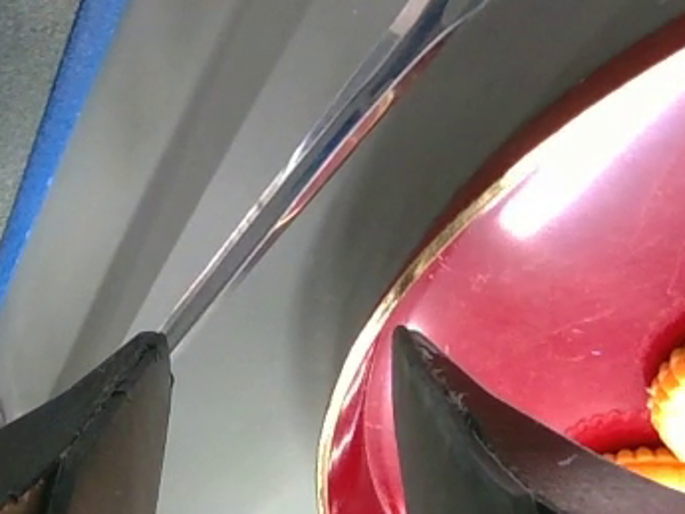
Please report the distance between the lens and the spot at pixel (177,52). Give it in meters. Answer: About 0.152 meters
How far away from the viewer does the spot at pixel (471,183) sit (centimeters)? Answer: About 16.0 centimeters
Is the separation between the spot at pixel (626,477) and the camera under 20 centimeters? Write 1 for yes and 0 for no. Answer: 1
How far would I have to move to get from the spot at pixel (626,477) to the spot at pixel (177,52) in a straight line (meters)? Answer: About 0.113 meters
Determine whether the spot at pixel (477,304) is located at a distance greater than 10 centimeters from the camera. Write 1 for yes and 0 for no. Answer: 1
